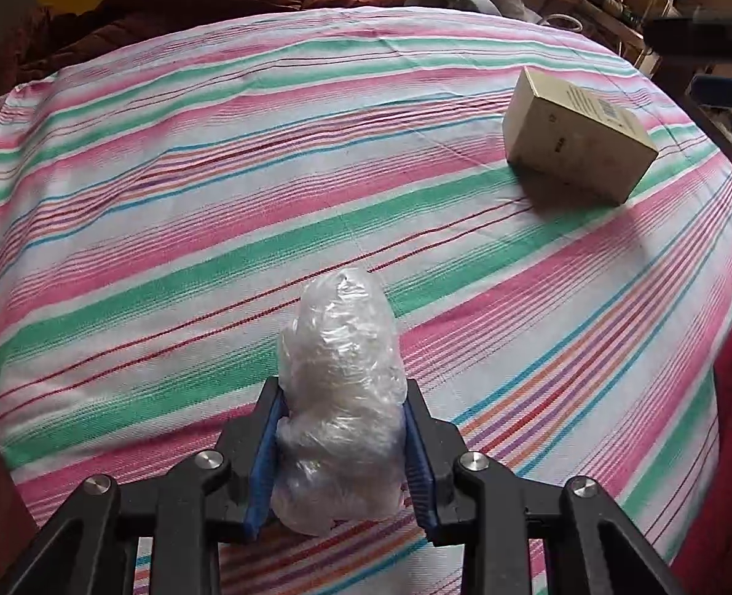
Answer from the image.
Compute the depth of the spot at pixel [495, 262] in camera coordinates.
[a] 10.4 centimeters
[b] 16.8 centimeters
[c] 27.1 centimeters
b
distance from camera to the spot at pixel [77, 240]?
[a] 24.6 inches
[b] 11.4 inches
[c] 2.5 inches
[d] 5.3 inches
d
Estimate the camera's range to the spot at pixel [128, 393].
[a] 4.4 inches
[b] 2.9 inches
a
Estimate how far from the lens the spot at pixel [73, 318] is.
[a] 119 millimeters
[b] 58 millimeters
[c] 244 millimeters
a
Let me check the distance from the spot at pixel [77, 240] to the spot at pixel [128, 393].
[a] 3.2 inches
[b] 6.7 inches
a
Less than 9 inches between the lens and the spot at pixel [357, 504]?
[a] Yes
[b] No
a
